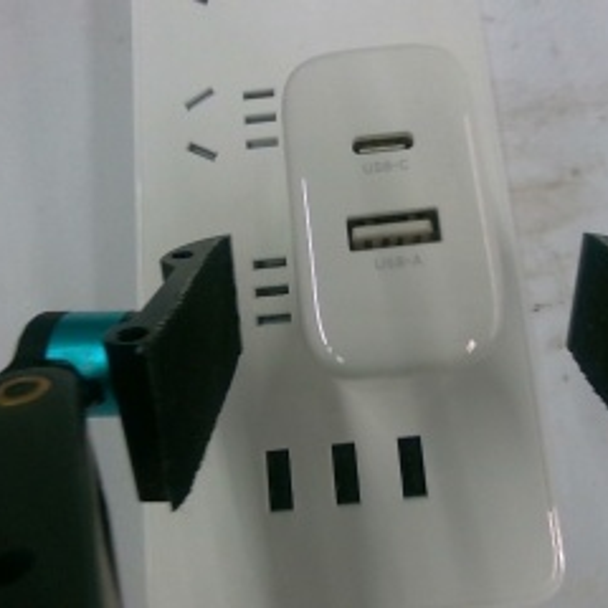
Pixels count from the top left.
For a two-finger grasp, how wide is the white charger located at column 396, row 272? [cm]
4.5cm.
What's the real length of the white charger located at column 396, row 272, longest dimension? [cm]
7.6cm.
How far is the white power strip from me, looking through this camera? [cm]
11.3cm.
